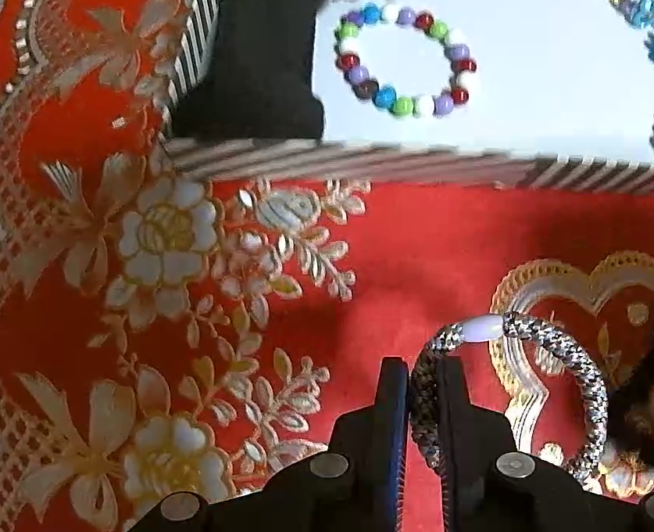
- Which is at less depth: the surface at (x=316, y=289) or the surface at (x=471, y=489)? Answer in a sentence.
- It's the surface at (x=471, y=489).
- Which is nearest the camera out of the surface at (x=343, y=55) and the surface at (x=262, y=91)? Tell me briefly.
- The surface at (x=262, y=91).
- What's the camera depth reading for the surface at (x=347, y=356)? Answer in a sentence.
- The camera is 188 millimetres from the surface at (x=347, y=356).
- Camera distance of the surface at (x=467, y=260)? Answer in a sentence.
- I'd say 195 millimetres.
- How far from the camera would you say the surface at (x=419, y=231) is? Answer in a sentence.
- The camera is 199 millimetres from the surface at (x=419, y=231).
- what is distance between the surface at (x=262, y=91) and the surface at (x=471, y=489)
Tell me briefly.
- Around 145 millimetres, point to point.
